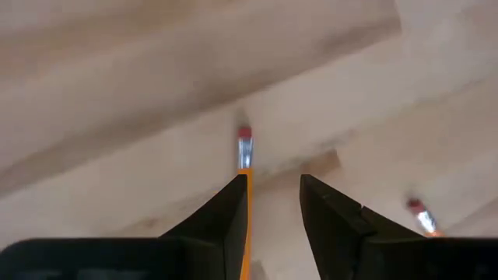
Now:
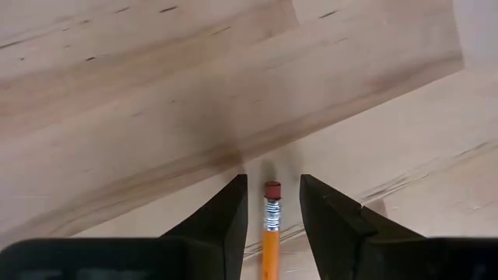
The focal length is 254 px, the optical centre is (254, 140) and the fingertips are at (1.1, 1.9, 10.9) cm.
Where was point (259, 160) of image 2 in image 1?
[232, 108]
